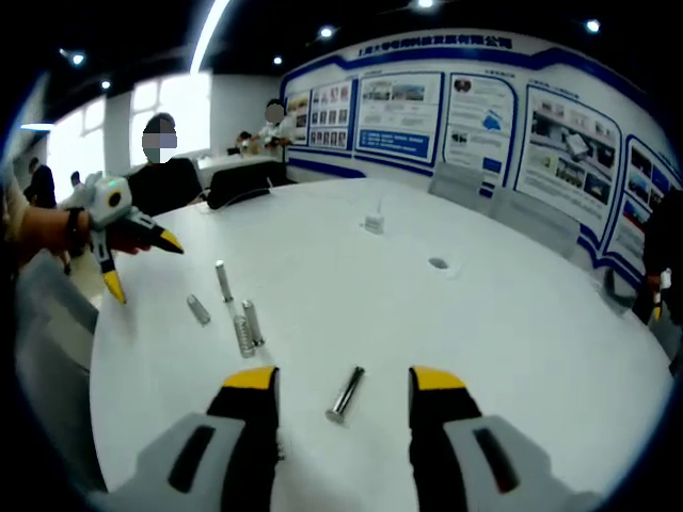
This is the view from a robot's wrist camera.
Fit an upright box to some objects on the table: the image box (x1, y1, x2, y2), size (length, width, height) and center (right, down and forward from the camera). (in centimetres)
1. silver metal pin: [242, 300, 265, 347], [1.1, 0.7, 5.7], [-8.7, 7.0, 20.5] cm

